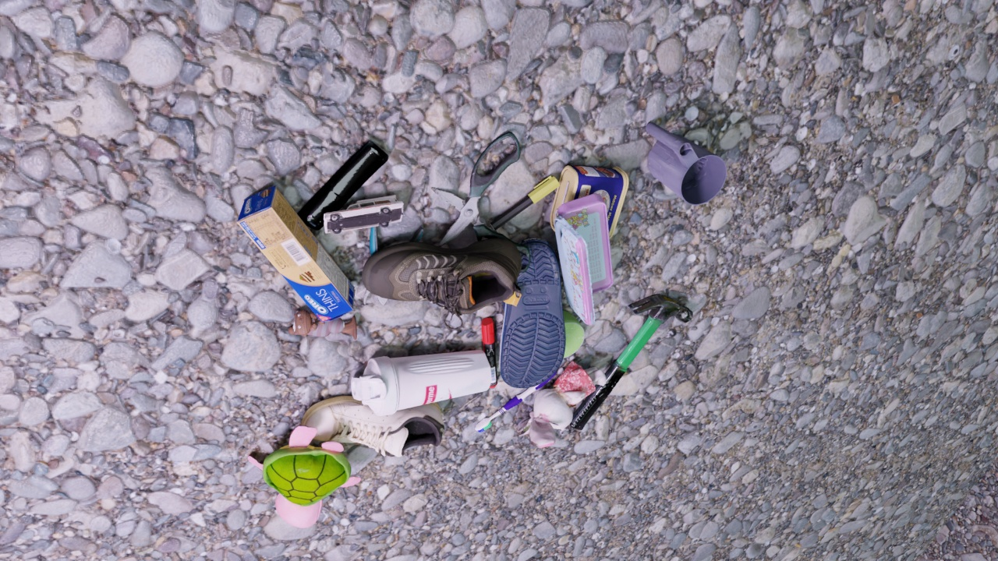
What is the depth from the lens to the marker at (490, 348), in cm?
124.6
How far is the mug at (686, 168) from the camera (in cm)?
112.5
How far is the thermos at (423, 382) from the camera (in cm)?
117.6
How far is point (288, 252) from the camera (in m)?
0.968
